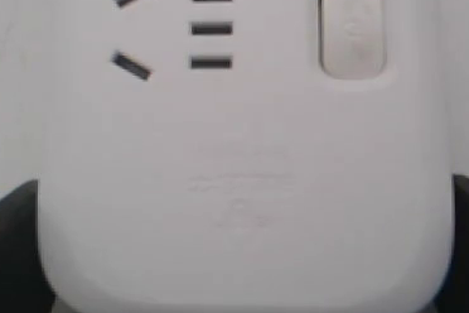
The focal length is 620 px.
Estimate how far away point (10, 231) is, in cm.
10.1
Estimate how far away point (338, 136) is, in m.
0.105
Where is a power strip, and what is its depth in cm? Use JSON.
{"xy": [247, 174], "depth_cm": 10.5}
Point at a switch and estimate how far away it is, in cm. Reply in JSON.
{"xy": [351, 8], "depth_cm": 11.1}
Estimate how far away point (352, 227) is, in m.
0.102
